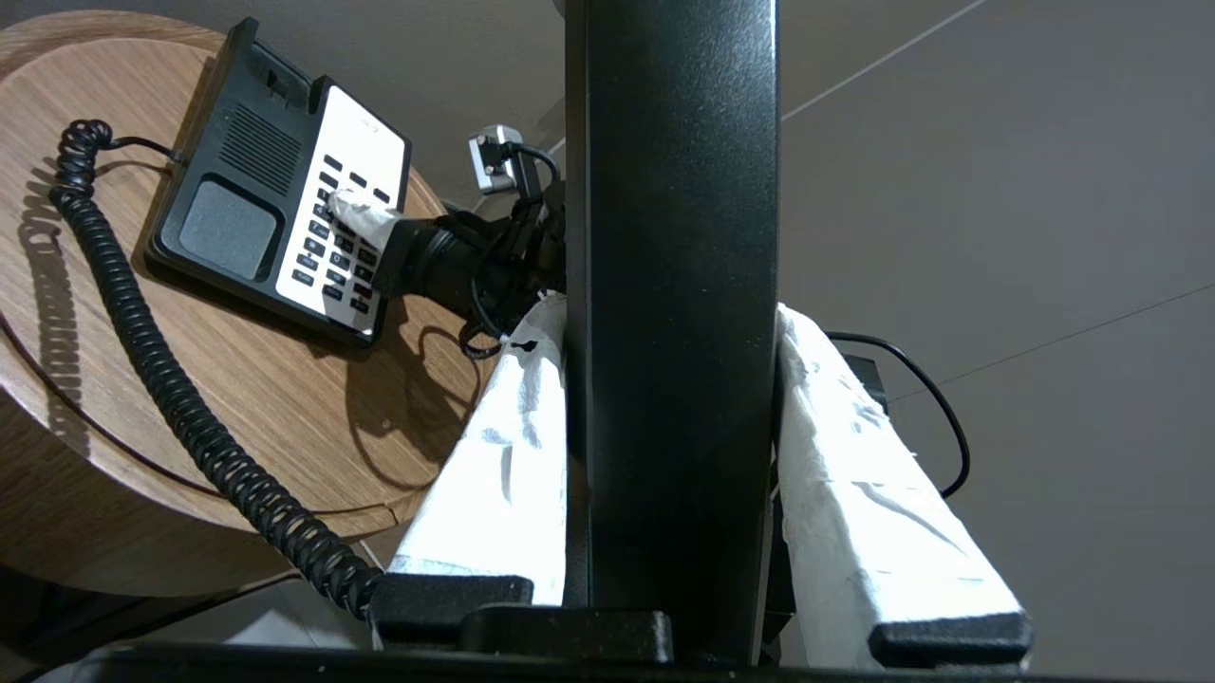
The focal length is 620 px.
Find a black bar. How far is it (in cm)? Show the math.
Position in the image: (668, 60)
Opposite edges: (569, 331), (774, 331)
Size in the image = 774 - 569 = 205 px
Real size ≈ 3.9 cm
Depth = focal length × real size / size in the image = 620 × 3.9 / 205 = 11.8 cm
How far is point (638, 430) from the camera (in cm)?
11.8
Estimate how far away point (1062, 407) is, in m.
0.85
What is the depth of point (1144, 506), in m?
0.80
